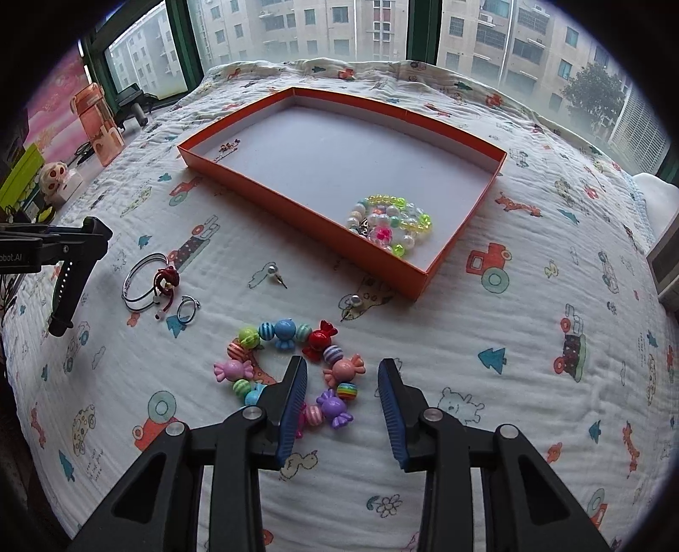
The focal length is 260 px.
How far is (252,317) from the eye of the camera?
147 mm

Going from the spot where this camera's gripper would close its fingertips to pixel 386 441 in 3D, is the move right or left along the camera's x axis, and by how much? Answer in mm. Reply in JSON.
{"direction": "right", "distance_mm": 21}

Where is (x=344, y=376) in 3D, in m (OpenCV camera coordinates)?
(0.002, 0.040, 0.121)

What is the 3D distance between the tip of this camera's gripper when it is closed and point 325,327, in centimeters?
2.2

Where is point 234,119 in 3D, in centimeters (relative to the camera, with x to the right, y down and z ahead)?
(-13.7, -22.4, 25.9)

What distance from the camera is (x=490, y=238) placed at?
172 millimetres

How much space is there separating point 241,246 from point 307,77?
43.9cm

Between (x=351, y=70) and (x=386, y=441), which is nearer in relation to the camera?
(x=386, y=441)

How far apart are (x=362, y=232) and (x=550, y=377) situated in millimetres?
157

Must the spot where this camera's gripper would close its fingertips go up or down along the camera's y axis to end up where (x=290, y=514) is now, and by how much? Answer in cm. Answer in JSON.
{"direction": "down", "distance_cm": 7.0}

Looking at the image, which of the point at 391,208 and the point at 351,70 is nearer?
the point at 391,208

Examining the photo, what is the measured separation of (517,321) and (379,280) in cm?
9.5

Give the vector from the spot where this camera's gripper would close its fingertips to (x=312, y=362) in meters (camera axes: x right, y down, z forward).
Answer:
(-0.016, 0.000, 0.004)

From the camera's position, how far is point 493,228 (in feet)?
0.58

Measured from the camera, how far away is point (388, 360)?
116mm

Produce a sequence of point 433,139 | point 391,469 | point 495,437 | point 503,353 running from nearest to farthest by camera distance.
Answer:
point 495,437
point 391,469
point 503,353
point 433,139

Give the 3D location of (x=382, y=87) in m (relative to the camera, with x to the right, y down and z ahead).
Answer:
(0.067, -0.329, 0.316)

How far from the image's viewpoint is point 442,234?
0.17m

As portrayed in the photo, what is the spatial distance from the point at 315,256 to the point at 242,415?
11.4cm

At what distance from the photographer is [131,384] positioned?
0.12m

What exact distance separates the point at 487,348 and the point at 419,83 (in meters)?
0.43

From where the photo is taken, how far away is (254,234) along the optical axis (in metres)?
0.18

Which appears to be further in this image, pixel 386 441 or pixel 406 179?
pixel 406 179

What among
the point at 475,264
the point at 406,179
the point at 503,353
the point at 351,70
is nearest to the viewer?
the point at 503,353

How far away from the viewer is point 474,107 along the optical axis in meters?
0.30

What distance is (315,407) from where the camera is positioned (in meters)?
0.12

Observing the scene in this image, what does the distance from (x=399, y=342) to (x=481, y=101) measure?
45.1 centimetres
